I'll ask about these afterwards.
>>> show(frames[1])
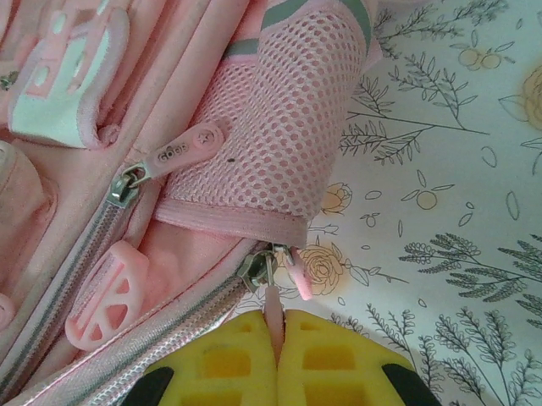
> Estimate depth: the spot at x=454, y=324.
5.7 in
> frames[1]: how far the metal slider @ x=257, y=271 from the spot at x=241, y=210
0.7 in
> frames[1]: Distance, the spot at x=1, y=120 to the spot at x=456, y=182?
10.0 in
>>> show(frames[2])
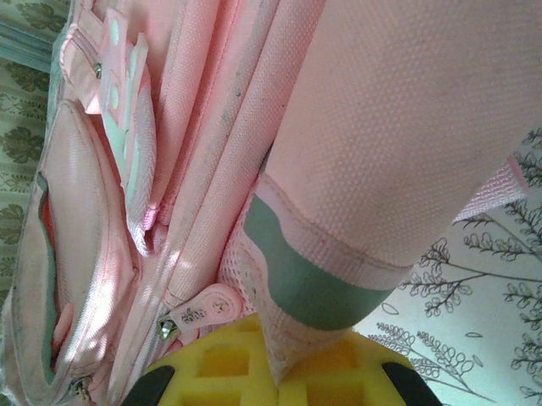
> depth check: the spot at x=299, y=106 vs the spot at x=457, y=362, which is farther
The spot at x=457, y=362
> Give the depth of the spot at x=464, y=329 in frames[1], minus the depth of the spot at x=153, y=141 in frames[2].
0.9 in
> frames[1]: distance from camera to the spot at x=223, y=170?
4.2 in
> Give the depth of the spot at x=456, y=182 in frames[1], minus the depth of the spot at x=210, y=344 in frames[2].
3.3 in
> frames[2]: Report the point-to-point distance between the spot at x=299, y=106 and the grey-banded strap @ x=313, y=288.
1.4 in
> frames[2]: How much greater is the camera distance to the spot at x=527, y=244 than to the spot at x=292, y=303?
1.6 in
